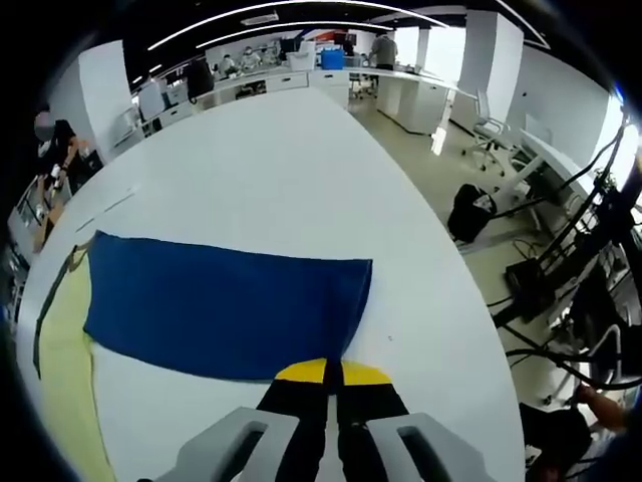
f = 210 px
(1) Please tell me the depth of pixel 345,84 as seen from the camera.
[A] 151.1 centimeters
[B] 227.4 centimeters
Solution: A
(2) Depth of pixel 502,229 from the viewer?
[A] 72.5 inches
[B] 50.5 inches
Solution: B
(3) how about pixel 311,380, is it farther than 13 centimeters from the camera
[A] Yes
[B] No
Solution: B
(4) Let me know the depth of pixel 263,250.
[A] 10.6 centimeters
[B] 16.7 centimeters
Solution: B
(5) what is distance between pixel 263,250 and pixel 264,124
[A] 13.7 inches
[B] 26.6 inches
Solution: A
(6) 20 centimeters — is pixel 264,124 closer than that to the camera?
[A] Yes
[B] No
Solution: B
